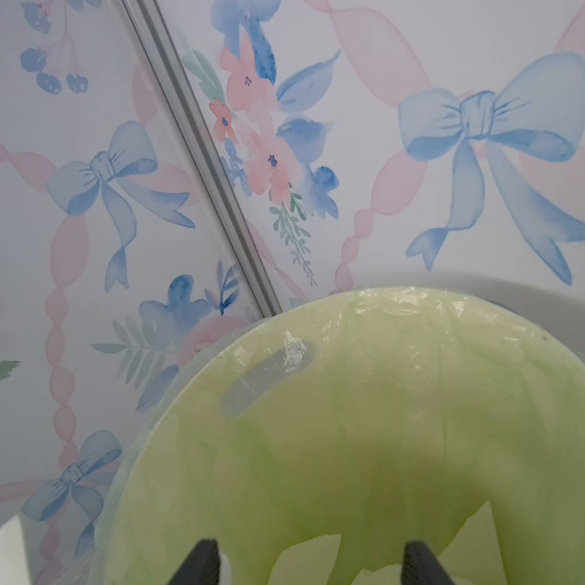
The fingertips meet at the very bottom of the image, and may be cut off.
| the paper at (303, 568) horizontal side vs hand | left |
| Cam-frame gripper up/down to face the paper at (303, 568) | down |
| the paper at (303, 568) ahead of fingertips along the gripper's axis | 17.1 cm |
